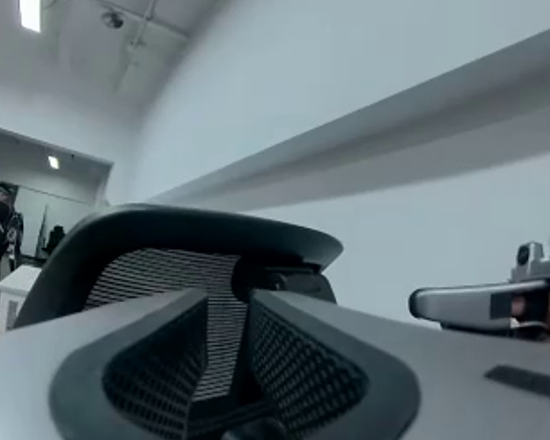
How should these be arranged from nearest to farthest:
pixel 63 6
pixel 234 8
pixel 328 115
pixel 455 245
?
pixel 455 245 < pixel 328 115 < pixel 234 8 < pixel 63 6

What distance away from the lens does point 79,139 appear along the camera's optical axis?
2.745 m

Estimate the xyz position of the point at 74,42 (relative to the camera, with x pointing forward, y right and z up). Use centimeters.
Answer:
(212.2, -224.9, 195.3)

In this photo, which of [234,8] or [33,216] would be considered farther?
[33,216]

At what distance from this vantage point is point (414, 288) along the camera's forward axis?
654 millimetres

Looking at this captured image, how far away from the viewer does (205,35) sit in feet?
5.605

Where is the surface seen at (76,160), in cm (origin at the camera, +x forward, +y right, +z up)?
(484.0, -429.0, 114.9)

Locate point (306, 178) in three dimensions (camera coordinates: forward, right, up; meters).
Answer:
(0.979, 0.115, 0.147)

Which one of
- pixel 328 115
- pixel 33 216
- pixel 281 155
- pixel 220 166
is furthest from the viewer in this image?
pixel 33 216

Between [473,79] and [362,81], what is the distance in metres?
0.261

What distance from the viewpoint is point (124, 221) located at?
0.148 metres

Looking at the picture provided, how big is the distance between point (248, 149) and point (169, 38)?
206.2 cm

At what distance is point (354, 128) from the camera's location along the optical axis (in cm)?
72.9

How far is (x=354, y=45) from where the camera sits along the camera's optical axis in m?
0.648

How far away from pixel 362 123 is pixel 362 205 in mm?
241

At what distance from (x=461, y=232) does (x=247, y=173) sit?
81.8 cm

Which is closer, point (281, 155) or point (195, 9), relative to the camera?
point (281, 155)

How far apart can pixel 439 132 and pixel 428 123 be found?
0.042 meters

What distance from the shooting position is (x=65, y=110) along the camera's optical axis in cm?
260.6

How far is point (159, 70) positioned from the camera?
2589 mm

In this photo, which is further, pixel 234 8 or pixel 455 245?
pixel 234 8

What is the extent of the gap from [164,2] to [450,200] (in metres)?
2.465

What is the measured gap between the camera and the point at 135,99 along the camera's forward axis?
318.1 cm
